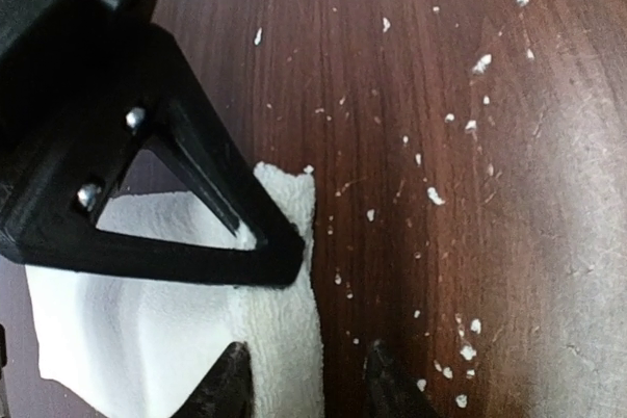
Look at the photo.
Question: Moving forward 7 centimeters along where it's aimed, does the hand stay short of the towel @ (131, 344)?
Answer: no

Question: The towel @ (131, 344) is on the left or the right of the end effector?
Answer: With respect to the fingers, the towel @ (131, 344) is located on the left.

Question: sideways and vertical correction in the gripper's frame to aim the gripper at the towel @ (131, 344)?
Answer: Aligning the claw with the towel @ (131, 344) in the gripper frame takes 8.3 centimeters to the left and 4.2 centimeters down.

